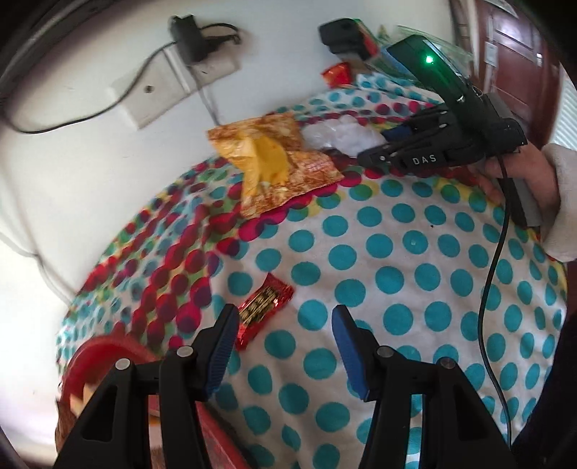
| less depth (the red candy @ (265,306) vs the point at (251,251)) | the red candy @ (265,306) |
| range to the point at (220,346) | 8.1 cm |
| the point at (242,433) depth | 12.4 cm |
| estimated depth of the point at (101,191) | 22.6 cm |
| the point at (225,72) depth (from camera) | 24.1 cm |
